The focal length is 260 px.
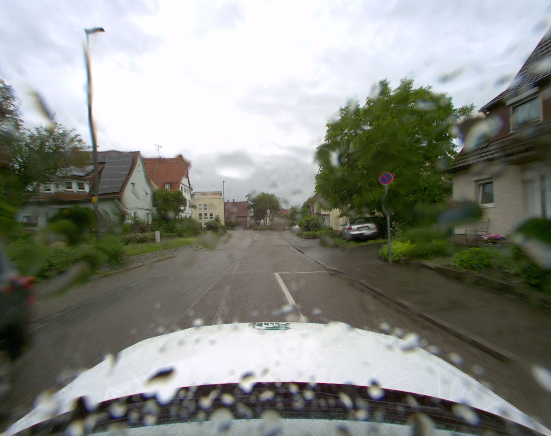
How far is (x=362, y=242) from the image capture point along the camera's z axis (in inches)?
556

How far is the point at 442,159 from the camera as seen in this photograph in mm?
14478

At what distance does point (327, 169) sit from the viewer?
14.7m

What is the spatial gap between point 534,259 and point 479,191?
6.42 meters

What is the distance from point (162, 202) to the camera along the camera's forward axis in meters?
27.9

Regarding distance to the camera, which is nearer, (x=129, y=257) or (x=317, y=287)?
(x=317, y=287)

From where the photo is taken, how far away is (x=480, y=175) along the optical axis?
9556mm

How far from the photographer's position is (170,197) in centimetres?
2769

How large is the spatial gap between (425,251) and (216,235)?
2755cm

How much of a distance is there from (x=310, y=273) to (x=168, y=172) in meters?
38.5

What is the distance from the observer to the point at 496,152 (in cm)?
886

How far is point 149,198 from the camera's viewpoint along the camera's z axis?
27487 millimetres

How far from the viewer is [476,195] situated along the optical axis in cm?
988

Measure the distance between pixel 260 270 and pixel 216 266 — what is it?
1930 mm

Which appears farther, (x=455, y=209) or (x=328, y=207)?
(x=328, y=207)

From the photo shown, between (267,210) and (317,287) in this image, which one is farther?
(267,210)

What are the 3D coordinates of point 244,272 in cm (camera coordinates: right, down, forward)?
(-109, 180, 867)

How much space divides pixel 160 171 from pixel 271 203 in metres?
26.4

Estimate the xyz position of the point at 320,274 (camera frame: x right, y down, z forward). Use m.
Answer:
(1.35, 1.73, 8.04)

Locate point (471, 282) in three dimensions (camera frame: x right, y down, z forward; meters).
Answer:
(4.21, 1.37, 5.77)

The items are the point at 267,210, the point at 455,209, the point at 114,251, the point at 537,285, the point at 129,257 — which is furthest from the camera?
the point at 267,210

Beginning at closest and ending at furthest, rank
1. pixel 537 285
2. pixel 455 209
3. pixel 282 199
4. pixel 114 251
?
pixel 537 285, pixel 114 251, pixel 455 209, pixel 282 199

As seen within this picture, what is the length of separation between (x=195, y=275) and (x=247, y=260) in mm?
3686
